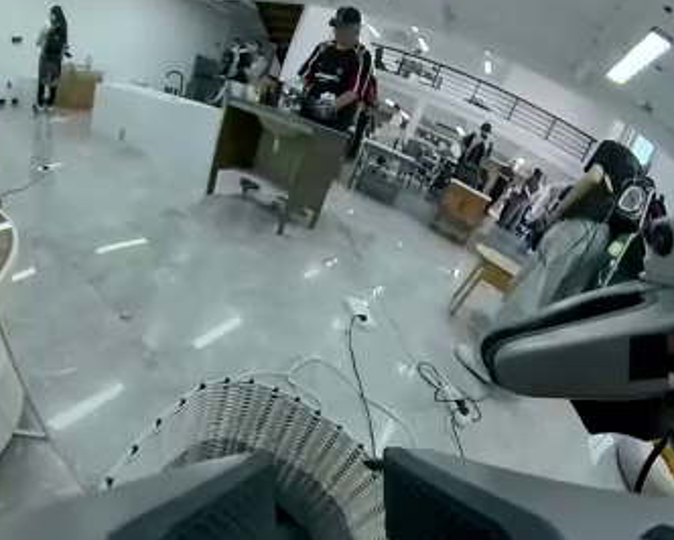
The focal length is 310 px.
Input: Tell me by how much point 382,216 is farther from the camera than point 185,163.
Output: 107 cm
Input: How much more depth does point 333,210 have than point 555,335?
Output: 288 cm
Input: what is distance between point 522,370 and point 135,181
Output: 246 cm
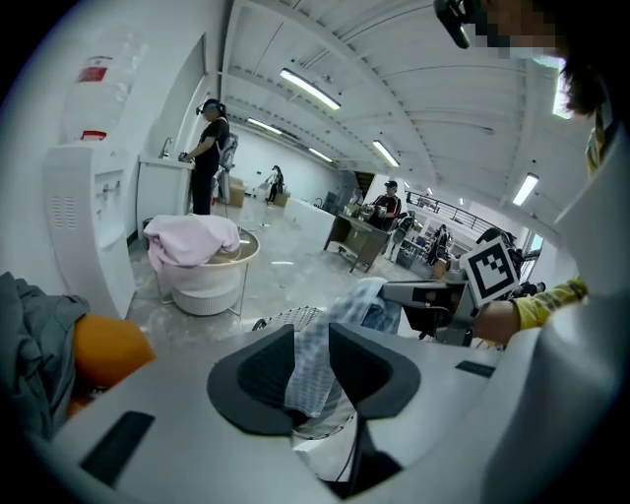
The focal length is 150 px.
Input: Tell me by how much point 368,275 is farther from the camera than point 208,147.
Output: 120 cm
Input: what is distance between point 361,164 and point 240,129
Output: 440 cm
